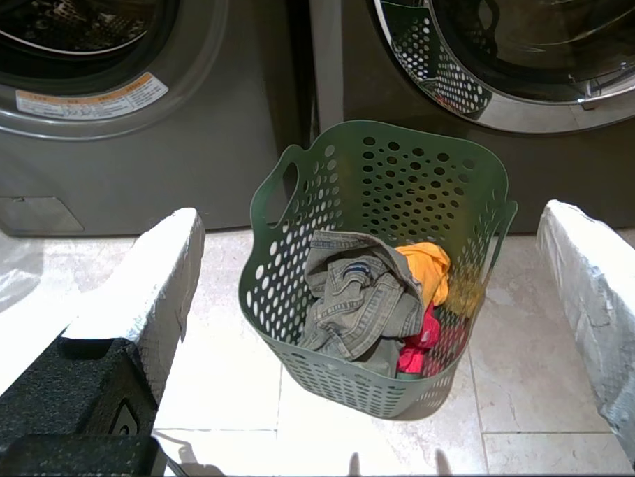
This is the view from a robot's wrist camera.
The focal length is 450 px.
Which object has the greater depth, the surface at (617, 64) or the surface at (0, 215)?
the surface at (0, 215)
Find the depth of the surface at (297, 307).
about 76.7 cm
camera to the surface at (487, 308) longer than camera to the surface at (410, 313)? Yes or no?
yes
